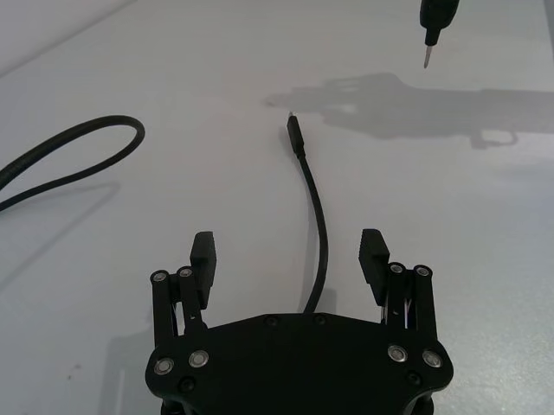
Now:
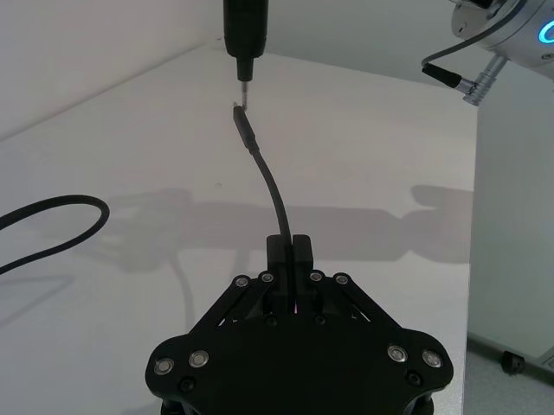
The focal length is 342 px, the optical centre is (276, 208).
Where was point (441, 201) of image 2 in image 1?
[523, 105]
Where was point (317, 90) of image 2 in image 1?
out of view
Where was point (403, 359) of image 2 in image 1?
on the gripper
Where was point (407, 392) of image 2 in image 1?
on the gripper
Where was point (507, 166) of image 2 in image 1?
out of view
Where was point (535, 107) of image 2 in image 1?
out of view
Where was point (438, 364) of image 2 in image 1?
on the gripper
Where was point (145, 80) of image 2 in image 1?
out of view
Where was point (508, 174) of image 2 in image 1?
out of view
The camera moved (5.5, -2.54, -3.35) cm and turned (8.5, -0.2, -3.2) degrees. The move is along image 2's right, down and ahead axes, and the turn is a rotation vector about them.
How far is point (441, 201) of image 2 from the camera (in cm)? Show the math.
Match in image 1: (523, 105)
Lens distortion: small
Without the rotation = (523, 105) rotated by (-8.5, 0.2, 3.2) degrees = (521, 172)
Shift in x = 521 - 441 = 80 px
Pixels from centre = 521 - 276 = 245 px
Depth = (focal length · move right - pixels from centre · move ahead) / shift = (342 · 5.5 - 245 · (-3.35)) / 80 = (1881 - (-820.75)) / 80 = 2701.75 / 80 = 33.8 cm
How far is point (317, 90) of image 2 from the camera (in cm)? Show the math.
Match in image 1: out of view, so can't triangulate
Depth ≈ 53.4 cm
